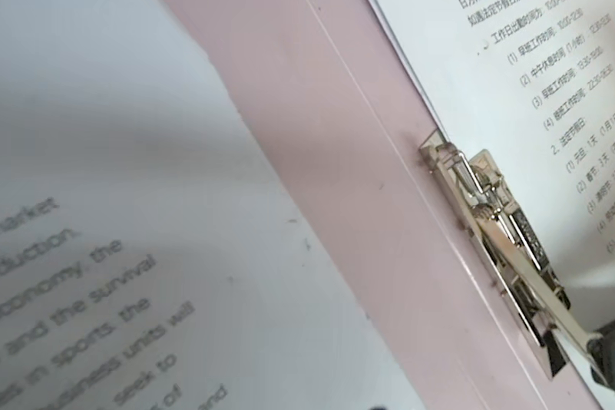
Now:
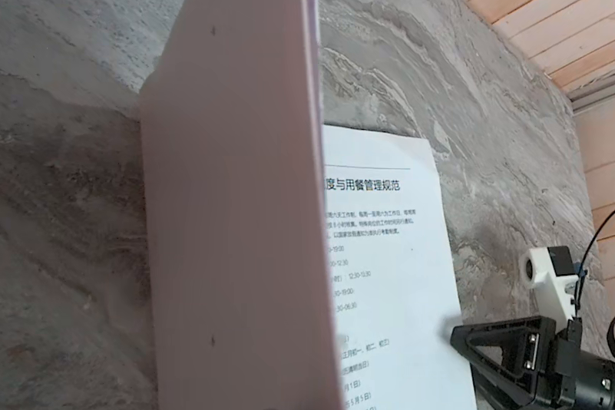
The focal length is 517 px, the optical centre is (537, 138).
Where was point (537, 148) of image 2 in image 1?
out of view
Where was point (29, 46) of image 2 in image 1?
out of view
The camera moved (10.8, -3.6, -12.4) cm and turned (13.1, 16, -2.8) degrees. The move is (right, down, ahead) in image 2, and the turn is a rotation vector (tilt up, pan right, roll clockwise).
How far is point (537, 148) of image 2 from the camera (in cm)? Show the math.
Same point in image 1: out of view, so can't triangulate
Depth ~ 76.7 cm
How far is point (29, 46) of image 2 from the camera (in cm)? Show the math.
Same point in image 1: out of view, so can't triangulate
Depth ~ 25.5 cm
